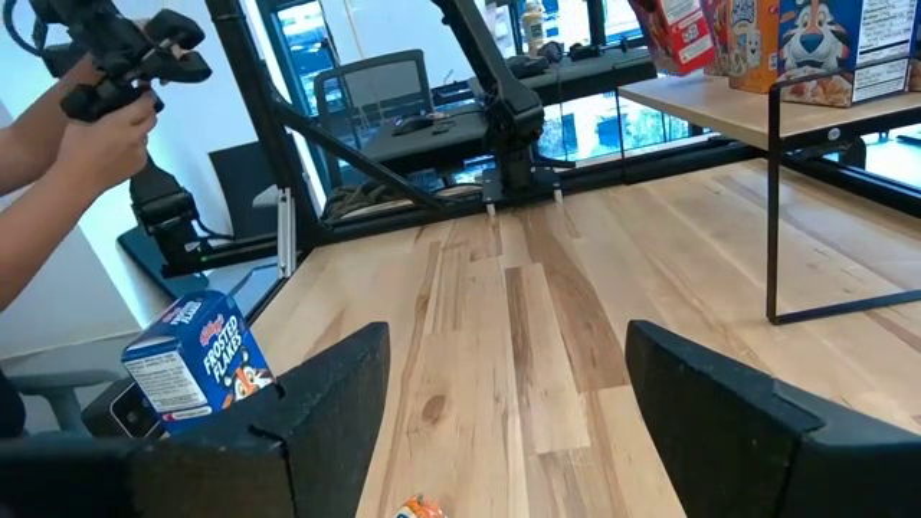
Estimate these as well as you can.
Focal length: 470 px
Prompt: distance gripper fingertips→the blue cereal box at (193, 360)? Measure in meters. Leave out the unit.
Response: 0.268

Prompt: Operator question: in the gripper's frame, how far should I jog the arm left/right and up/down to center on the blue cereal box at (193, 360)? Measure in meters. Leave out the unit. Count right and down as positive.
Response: (-0.187, 0.109)

